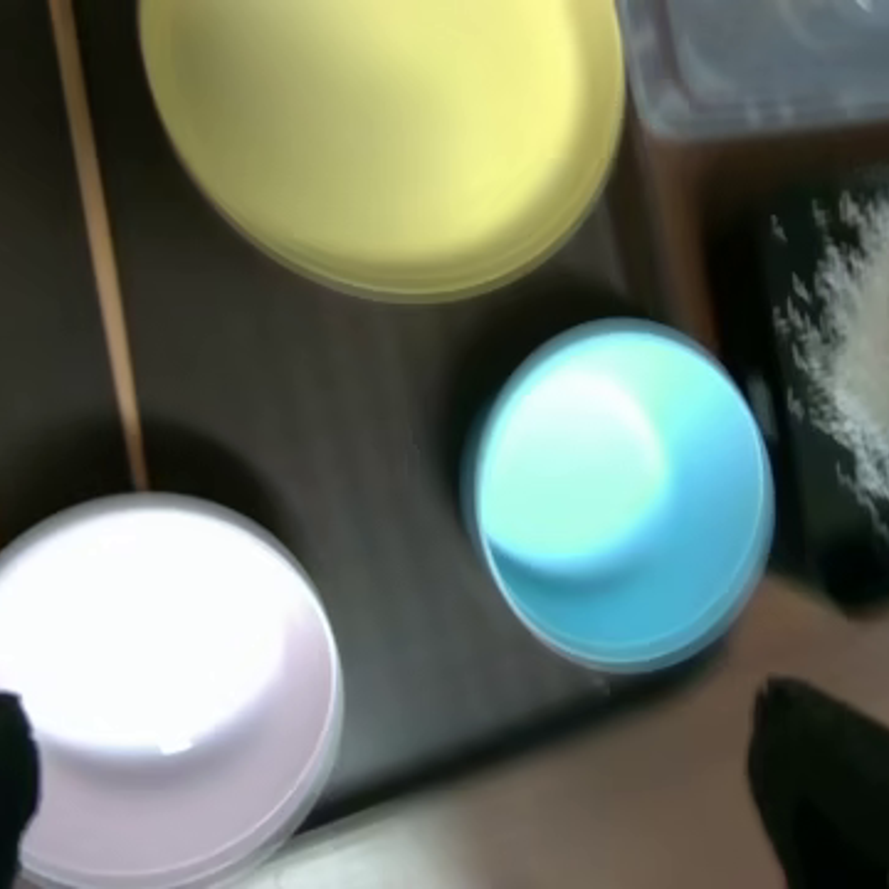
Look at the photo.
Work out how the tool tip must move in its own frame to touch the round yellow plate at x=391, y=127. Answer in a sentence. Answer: The gripper should go 0.2 inches right, 1.8 inches up and 10.4 inches forward.
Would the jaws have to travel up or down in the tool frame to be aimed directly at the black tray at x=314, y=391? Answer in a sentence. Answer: To aim directly at the black tray at x=314, y=391, the end effector must shift, in its own frame, down.
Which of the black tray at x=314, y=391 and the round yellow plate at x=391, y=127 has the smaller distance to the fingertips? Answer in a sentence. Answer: The black tray is the closer one.
